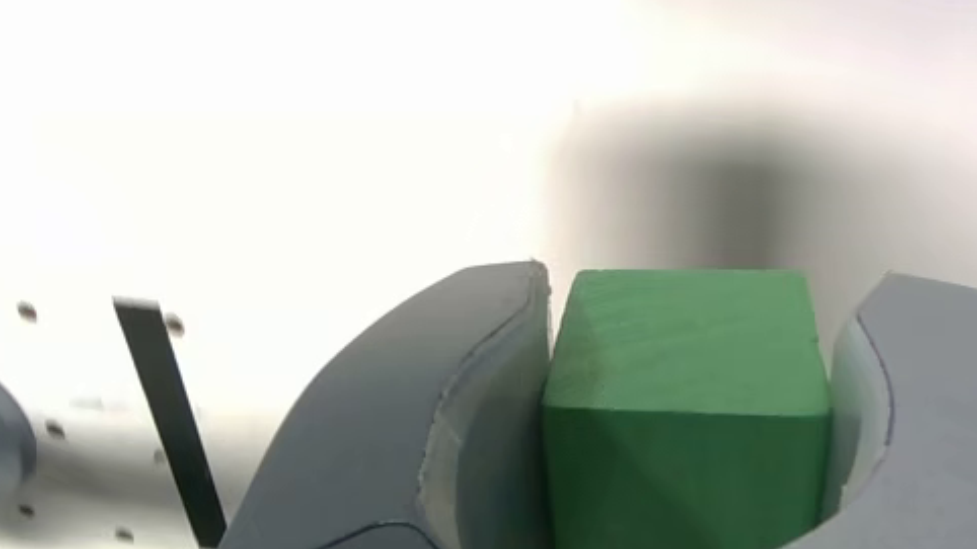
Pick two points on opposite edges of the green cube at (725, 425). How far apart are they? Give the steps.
True span ≈ 3.6 cm
Opposite edges: (543, 429), (827, 423)
Span in the image = sqrt((827 - 543)^2 + (429 - 423)^2) = 284 px
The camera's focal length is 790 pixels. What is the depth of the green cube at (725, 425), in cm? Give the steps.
Distance from the camera = focal length * true span / span in the image = 790 * 3.6 / 284 = 10.0 cm
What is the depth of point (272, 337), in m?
0.31
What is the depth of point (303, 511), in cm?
7.7
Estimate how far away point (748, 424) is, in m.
0.10
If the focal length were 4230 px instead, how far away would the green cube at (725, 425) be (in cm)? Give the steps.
Distance from the camera = focal length * true span / span in the image = 4230 * 3.6 / 284 = 53.6 cm
